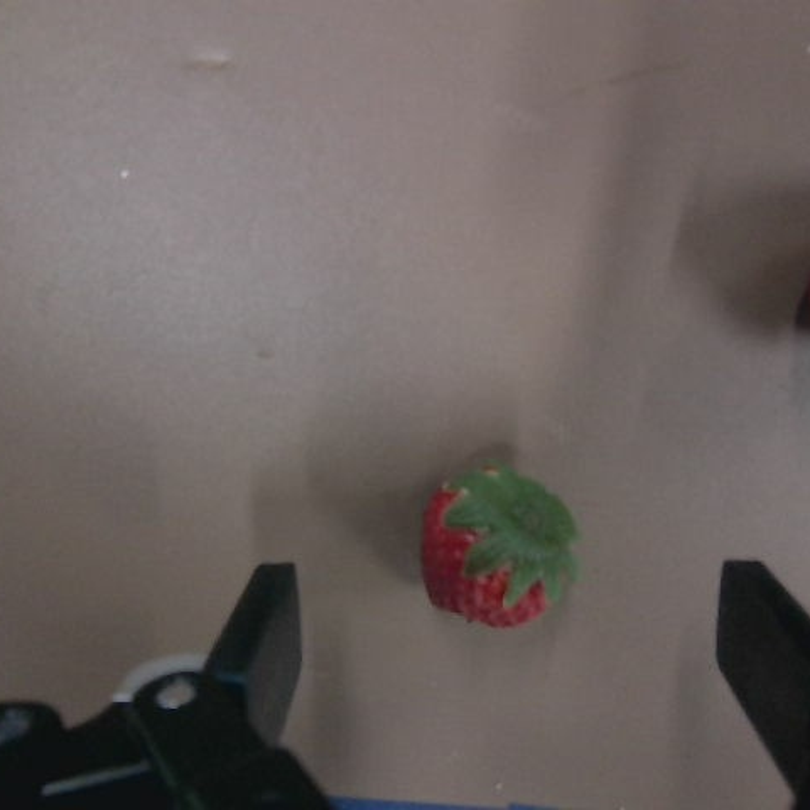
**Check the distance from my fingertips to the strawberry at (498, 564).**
approx 1.2 centimetres

